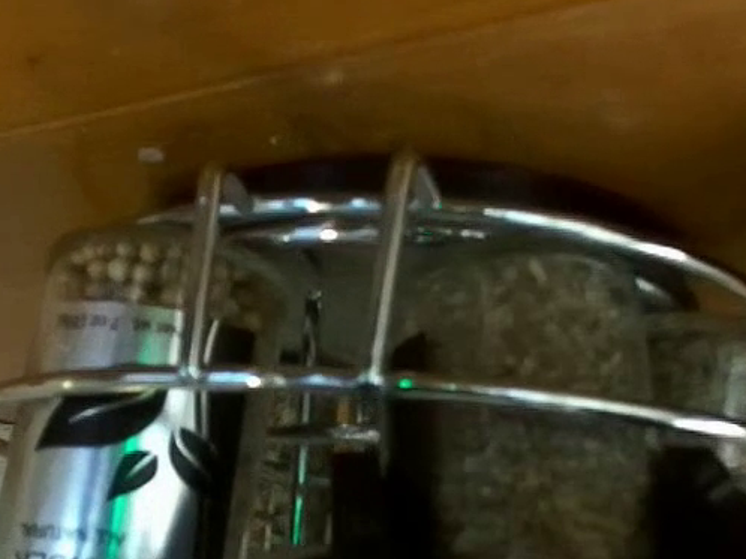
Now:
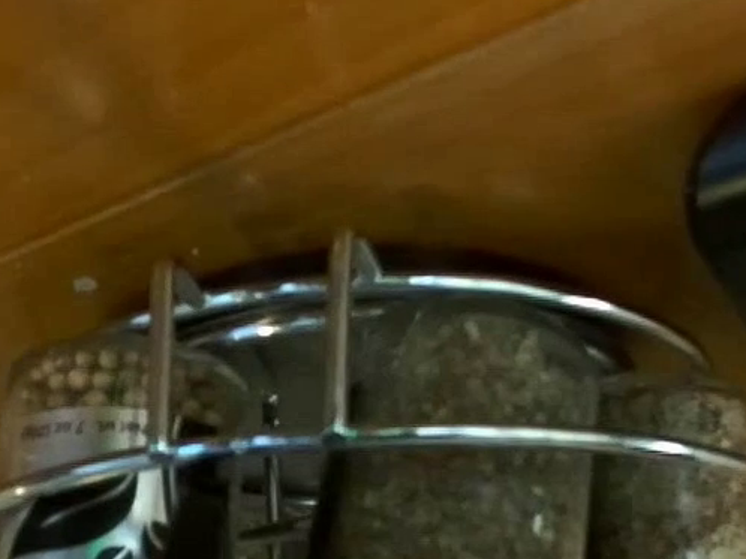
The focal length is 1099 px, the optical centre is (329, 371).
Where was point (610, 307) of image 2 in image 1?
[686, 258]
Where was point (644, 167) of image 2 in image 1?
out of view
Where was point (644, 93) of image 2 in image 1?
out of view
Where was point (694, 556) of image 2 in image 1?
hidden
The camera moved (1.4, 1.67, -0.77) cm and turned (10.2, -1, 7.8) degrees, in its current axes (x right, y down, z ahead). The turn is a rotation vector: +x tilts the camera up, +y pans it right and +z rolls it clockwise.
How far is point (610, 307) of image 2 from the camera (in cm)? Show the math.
Match in image 1: (686, 258)
Lens distortion: small
With the camera's turn undone = (686, 258) rotated by (-10.2, 1, -7.8) degrees = (700, 405)
Disparity in y = 405 - 307 = 98 px
Pixels from centre = 405 - 371 = 34 px
Depth = (focal length * move down - pixels from centre * move ahead) / disparity = (1099 * 1.67 - 34 * (-0.77)) / 98 = (1835.33 - (-26.18)) / 98 = 1861.51 / 98 = 19.0 cm
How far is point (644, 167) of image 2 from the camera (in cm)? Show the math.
Match in image 1: out of view, so can't triangulate
Depth ~ 17.0 cm
